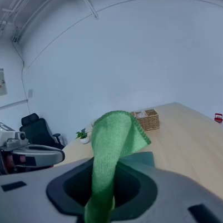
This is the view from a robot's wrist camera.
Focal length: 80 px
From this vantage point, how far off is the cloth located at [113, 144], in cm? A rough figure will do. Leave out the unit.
8
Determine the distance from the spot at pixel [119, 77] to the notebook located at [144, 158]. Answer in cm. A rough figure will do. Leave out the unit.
88
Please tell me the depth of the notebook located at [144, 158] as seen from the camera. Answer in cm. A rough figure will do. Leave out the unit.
29
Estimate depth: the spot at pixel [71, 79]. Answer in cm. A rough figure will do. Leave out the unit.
109
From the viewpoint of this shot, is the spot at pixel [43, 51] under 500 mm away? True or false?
False
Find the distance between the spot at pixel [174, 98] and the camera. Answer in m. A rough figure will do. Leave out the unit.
0.86
